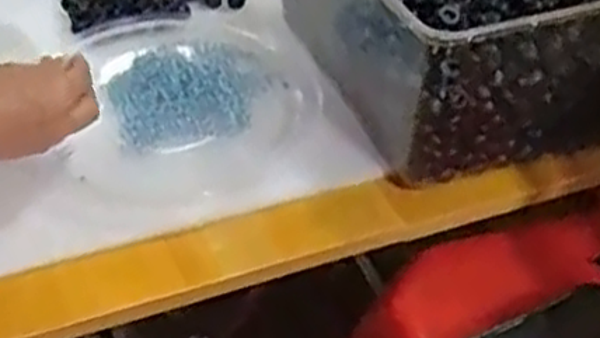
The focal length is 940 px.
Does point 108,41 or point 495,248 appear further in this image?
point 108,41

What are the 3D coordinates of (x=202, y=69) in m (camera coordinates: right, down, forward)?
(-0.081, -0.082, 0.781)

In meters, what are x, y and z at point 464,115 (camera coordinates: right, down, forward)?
(0.110, -0.035, 0.654)

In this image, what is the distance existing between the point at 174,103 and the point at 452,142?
0.220 meters

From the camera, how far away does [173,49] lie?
801mm

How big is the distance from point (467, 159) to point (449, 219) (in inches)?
1.78

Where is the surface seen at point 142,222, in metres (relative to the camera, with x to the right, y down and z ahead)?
(-0.113, 0.038, 0.669)

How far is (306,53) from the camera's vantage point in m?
0.807

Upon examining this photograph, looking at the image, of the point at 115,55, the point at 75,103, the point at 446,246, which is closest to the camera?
the point at 75,103

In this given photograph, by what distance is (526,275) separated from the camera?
28.52 inches

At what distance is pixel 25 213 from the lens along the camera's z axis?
66.5 centimetres

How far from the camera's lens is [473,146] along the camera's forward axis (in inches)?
26.86

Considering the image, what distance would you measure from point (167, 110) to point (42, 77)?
0.116 metres

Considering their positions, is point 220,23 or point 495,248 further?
point 220,23

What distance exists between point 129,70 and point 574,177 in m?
0.357

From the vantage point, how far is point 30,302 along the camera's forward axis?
0.648m

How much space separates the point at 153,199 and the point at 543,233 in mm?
298

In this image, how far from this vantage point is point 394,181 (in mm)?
706

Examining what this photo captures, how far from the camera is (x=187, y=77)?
0.767 metres

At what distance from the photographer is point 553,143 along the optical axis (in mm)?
725

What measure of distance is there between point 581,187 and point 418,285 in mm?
147

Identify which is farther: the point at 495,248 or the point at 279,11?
the point at 279,11

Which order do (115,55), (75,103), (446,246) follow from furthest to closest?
(115,55), (446,246), (75,103)
